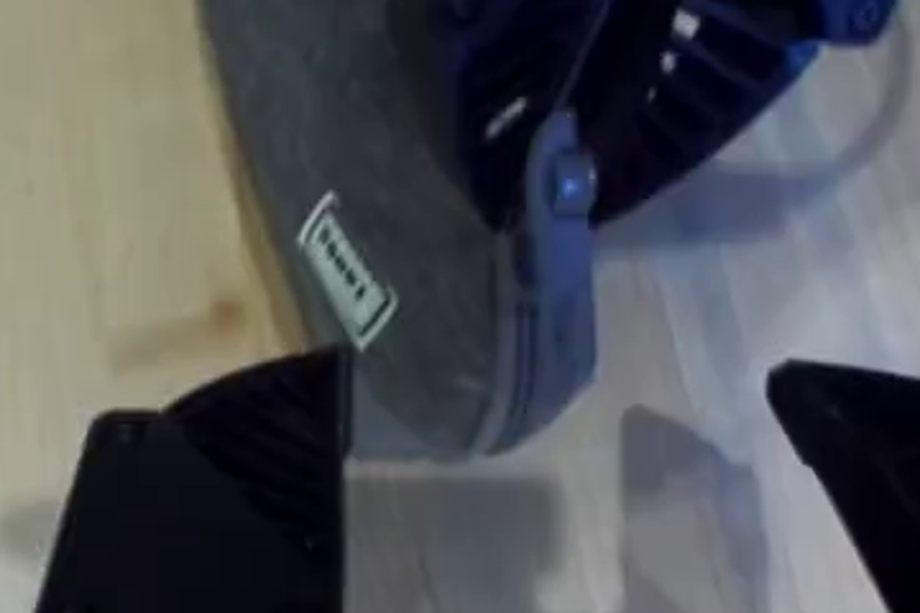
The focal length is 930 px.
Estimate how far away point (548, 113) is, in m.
0.17
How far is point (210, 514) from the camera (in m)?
0.15
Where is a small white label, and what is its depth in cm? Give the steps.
Pixel: (359, 297)
Opposite edges: (310, 213), (382, 331)
Size in the image = √((382 − 310)² + (331 − 213)²) = 138 px
Physical size ≈ 3.9 cm
Depth = focal length × physical size ÷ size in the image = 930 × 3.9 ÷ 138 = 26.3 cm
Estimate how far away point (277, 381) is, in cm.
17.4
